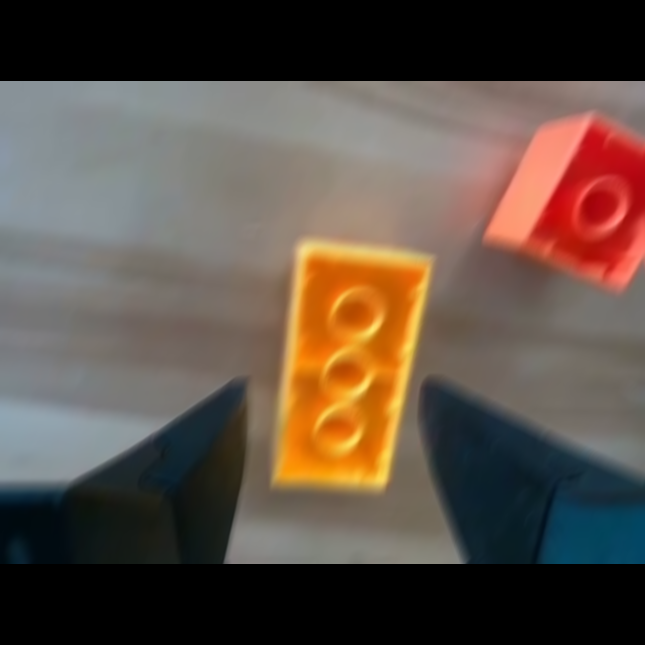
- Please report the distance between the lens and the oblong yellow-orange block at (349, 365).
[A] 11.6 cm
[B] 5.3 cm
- A
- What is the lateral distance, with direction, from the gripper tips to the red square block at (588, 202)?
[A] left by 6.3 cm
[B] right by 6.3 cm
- B
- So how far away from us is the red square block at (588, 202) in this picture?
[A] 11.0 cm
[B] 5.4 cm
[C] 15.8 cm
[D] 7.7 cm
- A
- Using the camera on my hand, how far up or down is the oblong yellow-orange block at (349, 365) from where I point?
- Up by 0.5 cm.
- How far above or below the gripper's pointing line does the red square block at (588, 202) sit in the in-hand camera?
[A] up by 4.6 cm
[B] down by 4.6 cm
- A
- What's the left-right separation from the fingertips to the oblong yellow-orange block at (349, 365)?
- Right by 0.3 cm.
